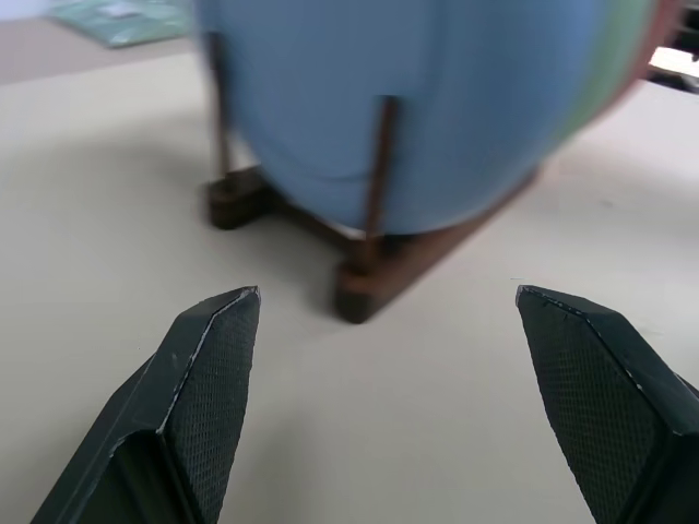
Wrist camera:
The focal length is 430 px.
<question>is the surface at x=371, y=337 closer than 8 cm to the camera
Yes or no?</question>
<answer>no</answer>
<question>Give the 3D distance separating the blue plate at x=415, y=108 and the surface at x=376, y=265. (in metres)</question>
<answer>0.073 m</answer>
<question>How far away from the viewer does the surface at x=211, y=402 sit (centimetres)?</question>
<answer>7.1 cm</answer>
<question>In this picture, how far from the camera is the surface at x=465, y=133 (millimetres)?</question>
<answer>145 mm</answer>
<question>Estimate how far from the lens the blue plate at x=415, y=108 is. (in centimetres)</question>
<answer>14.5 cm</answer>
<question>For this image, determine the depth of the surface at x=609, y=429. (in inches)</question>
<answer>2.7 in</answer>
